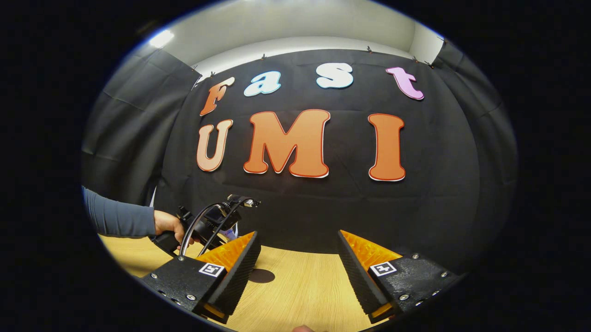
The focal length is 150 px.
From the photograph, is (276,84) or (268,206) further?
(276,84)

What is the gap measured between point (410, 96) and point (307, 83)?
1.606 ft

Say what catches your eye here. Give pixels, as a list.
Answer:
- grey-blue sleeve [117,216]

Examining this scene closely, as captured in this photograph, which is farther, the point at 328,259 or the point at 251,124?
the point at 251,124

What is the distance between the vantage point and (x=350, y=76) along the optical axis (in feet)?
1.705

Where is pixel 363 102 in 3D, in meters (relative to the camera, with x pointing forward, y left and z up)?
(0.495, -0.265, 0.314)

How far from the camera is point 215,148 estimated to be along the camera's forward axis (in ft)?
2.189

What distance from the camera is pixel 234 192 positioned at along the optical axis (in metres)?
0.613

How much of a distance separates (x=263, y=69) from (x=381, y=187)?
936 mm

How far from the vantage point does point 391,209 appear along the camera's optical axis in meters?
0.445

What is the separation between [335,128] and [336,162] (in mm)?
144

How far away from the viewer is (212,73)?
82.4 cm

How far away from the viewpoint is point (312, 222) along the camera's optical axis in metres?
0.522

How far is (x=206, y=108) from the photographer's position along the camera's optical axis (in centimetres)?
75.5

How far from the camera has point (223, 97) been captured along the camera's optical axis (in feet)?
2.348

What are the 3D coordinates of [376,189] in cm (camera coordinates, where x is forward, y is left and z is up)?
(46.4, -27.8, -7.6)

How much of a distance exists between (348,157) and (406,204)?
30.6 centimetres

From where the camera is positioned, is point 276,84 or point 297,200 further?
point 276,84
